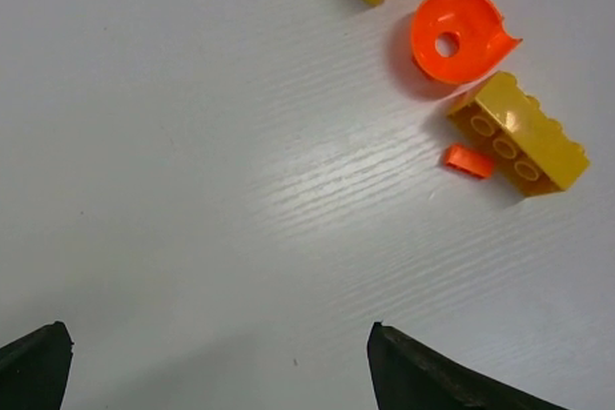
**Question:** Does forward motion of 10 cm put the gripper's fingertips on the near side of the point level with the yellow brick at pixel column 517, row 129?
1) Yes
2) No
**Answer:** 1

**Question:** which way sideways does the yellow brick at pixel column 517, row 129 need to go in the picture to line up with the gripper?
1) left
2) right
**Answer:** 1

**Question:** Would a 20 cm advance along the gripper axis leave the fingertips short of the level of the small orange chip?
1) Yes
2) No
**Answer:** 2

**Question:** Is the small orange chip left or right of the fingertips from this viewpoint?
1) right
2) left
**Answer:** 1

